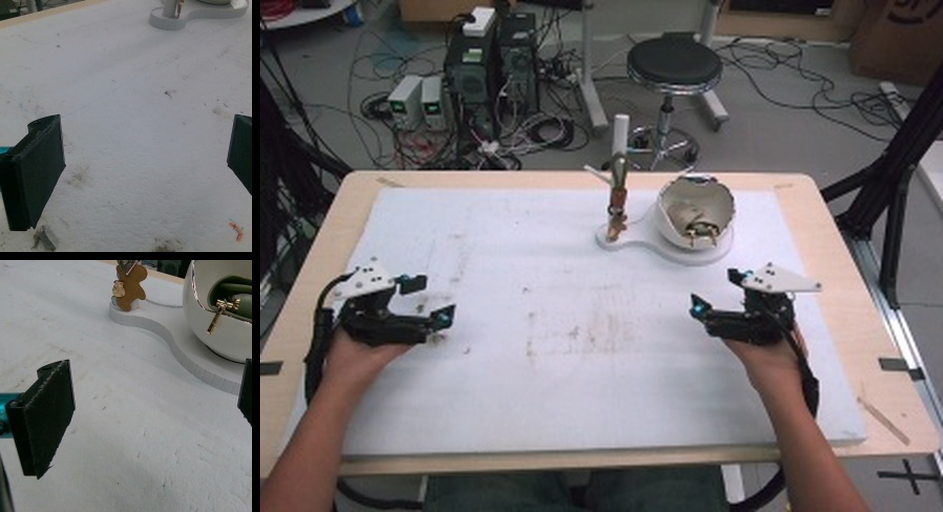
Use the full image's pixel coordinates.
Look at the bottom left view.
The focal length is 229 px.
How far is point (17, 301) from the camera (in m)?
0.322
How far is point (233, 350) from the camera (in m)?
0.197
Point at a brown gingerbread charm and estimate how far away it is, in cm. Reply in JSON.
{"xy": [129, 286], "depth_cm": 26.8}
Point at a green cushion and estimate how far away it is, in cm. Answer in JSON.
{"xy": [245, 302], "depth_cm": 17.6}
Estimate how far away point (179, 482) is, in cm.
15.3
